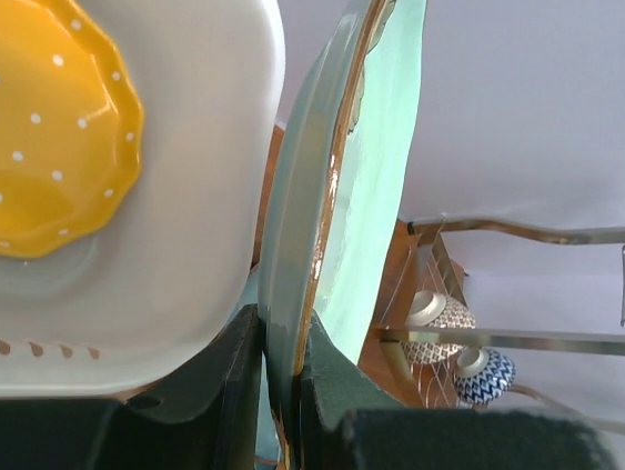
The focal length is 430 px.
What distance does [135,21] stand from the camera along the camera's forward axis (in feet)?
1.069

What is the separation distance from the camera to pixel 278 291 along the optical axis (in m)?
0.115

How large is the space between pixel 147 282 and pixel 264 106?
0.142 metres

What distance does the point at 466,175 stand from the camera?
0.593 m

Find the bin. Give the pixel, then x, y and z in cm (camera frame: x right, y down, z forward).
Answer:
(203, 196), at (-7.4, -2.6, 29.5)

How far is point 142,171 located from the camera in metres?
0.340

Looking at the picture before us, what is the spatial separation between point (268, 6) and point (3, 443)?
311 millimetres

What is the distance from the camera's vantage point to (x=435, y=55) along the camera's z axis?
38.8 centimetres

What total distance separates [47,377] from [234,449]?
12.8 cm

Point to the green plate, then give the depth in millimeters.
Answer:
(370, 196), 200 millimeters

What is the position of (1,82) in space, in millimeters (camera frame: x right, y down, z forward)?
(-204, -100, 279)

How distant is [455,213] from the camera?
0.726 meters

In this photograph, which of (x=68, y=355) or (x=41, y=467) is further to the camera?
(x=68, y=355)

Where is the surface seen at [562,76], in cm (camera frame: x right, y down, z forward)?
(22.7, -14.4, 39.5)

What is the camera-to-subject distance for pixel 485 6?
335 millimetres

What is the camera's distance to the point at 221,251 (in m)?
0.265

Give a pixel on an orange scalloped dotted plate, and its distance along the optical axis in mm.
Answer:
(31, 118), 292 mm

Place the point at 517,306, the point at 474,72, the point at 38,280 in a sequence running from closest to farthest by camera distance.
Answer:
the point at 38,280
the point at 474,72
the point at 517,306

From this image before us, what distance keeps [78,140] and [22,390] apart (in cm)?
21.0

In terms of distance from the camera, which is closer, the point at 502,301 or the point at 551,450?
the point at 551,450
